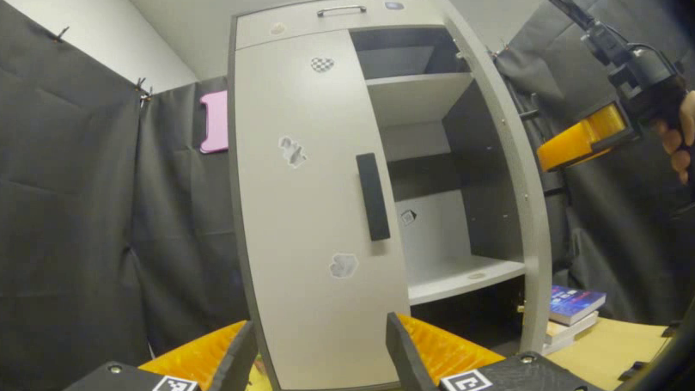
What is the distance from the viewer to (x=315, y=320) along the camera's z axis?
413mm

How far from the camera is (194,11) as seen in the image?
1552 mm

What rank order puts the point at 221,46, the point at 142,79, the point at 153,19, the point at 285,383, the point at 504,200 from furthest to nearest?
the point at 221,46 → the point at 153,19 → the point at 142,79 → the point at 504,200 → the point at 285,383

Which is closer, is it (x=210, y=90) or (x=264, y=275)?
(x=264, y=275)

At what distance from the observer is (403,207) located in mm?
724

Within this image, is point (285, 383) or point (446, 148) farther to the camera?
point (446, 148)

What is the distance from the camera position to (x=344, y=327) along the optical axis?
411mm

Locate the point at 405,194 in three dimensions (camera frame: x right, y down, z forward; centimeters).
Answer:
(15.8, -0.2, 72.8)

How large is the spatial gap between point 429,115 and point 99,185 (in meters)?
1.14

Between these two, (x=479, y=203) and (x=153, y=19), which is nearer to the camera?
(x=479, y=203)

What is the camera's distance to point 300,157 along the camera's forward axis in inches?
17.82

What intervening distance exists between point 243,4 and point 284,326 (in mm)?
2489

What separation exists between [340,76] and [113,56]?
1.75 m

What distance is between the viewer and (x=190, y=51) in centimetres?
204.8

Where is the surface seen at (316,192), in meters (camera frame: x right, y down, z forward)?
(-0.050, -0.005, 0.444)

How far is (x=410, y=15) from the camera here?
0.52m

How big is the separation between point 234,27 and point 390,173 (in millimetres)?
601

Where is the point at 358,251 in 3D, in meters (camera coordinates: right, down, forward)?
(0.019, 0.101, 0.430)

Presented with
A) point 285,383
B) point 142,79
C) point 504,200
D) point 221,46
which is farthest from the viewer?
point 221,46

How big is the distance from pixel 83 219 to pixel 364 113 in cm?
94.6

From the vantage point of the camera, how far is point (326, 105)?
0.47 meters

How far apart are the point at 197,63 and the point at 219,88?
181.0cm

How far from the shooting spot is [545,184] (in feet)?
2.16
